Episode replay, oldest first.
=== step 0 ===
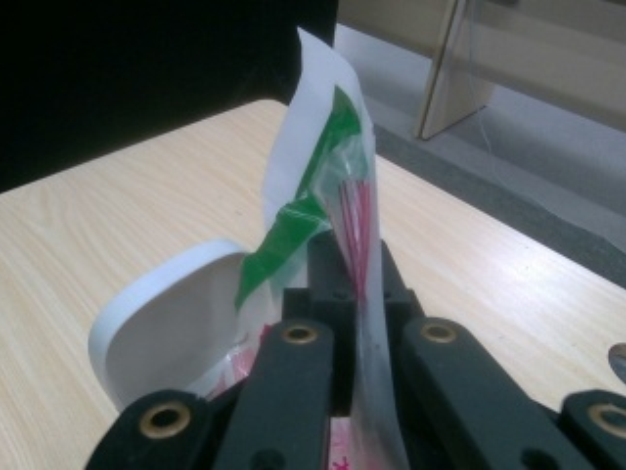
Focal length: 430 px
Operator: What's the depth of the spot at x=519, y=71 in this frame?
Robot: About 1.497 meters
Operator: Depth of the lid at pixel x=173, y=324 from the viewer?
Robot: About 0.157 meters
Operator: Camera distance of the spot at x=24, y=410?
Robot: About 0.282 meters
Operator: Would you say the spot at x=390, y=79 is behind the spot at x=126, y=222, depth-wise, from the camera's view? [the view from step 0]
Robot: Yes
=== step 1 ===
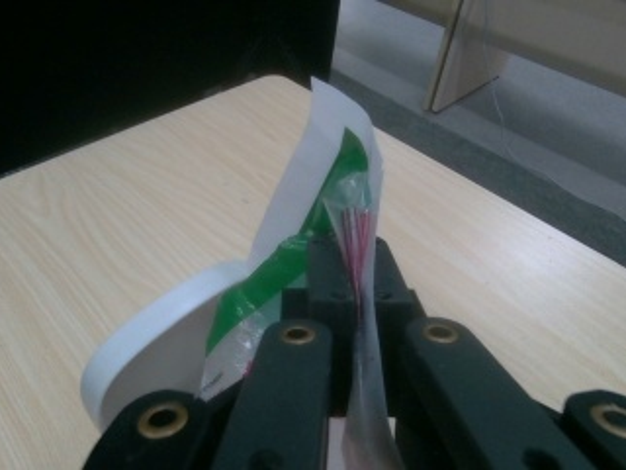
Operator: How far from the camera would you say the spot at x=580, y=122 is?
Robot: About 1.841 meters
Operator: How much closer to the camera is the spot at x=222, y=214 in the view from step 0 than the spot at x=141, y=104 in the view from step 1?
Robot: 0.429 meters
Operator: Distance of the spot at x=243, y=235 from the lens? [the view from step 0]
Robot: About 0.419 meters
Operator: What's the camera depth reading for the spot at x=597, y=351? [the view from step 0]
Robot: About 0.353 meters
